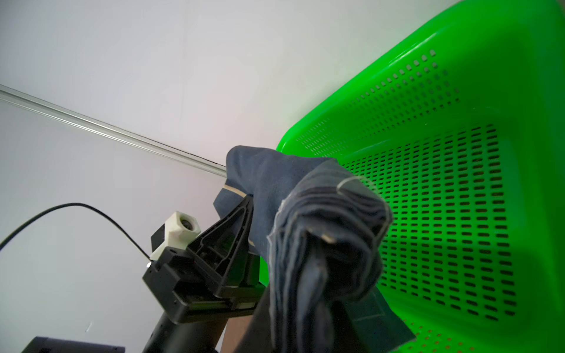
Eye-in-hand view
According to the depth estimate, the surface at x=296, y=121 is 13.8 inches from the camera.
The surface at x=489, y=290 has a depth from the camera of 6.4 inches.
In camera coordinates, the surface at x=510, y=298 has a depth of 6.0 inches.
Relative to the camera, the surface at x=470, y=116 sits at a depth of 8.3 inches.
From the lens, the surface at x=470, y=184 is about 7.8 inches away.
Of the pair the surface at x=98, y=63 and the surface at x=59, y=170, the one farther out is the surface at x=59, y=170.
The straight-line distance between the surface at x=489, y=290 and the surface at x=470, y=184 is 3.5 inches.
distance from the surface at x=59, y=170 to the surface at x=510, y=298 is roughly 34.0 inches
